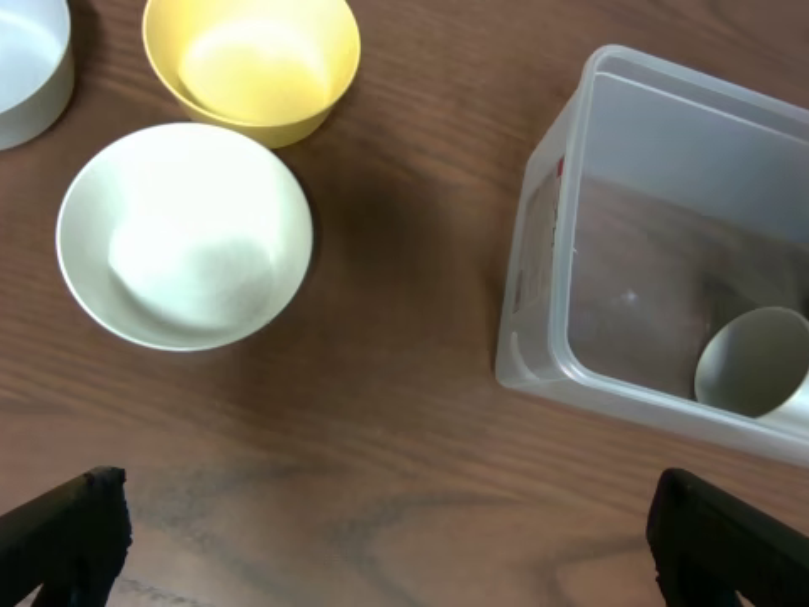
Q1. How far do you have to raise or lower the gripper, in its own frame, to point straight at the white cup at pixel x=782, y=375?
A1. Down: 11 centimeters

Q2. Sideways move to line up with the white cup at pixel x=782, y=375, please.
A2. Right: 24 centimeters

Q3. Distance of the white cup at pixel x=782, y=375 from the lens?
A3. 32 centimeters

